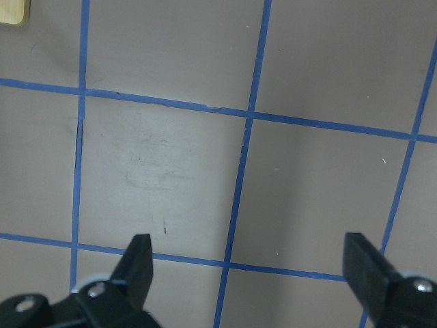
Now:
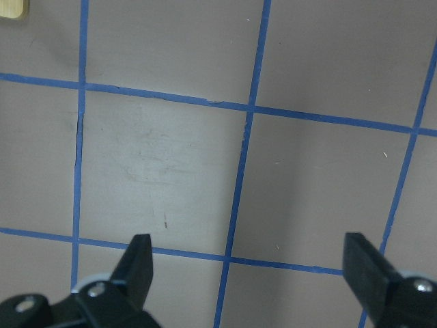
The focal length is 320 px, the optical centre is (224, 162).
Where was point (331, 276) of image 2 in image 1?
[331, 282]
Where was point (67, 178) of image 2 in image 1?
[66, 184]
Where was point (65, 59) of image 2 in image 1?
[66, 65]
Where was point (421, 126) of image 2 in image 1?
[419, 132]
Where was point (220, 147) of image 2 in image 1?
[219, 153]
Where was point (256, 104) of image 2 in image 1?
[255, 110]
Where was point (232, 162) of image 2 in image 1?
[231, 167]
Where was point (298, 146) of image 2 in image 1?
[297, 152]
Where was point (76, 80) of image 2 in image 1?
[76, 86]
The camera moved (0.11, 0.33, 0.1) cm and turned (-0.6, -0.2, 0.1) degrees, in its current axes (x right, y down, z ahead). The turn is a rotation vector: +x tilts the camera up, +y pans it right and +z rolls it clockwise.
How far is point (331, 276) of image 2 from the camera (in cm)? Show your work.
Same point in image 1: (331, 282)
Lens distortion: small
Corrected for the turn = (331, 282) rotated by (0.6, 0.2, -0.1) degrees = (332, 278)
Disparity in y = 278 - 276 = 2 px, too small to triangulate
Depth by eye ≈ 51.3 cm
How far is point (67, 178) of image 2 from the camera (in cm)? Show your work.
Same point in image 1: (66, 184)
Lens distortion: small
Corrected for the turn = (66, 184) rotated by (0.6, 0.2, -0.1) degrees = (68, 181)
Disparity in y = 181 - 178 = 3 px, too small to triangulate
Depth by eye ≈ 47.6 cm
